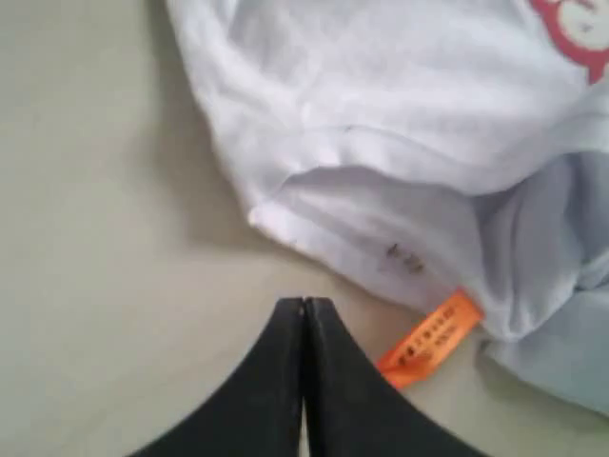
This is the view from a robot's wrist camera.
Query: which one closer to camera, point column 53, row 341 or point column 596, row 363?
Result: Point column 53, row 341
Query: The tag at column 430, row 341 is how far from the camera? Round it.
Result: 6 inches
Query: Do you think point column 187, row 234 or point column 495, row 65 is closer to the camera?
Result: Point column 187, row 234
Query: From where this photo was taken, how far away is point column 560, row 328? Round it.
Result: 8 inches
